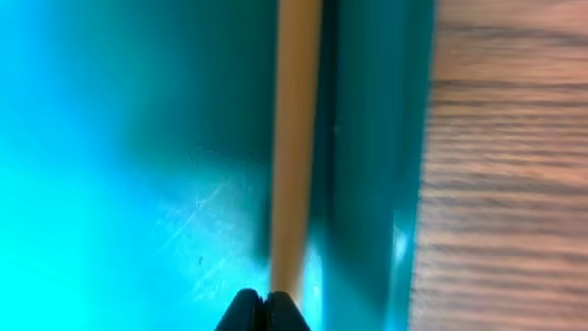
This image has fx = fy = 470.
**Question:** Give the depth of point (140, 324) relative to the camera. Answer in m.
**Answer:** Depth: 0.12 m.

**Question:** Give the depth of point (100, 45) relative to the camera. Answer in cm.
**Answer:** 9 cm or so.

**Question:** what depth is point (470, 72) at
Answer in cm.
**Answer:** That's 9 cm.

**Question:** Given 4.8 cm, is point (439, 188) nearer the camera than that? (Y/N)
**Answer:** N

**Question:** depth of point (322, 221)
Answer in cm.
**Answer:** 10 cm from the camera.

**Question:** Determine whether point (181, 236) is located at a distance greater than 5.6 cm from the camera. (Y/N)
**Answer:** Y

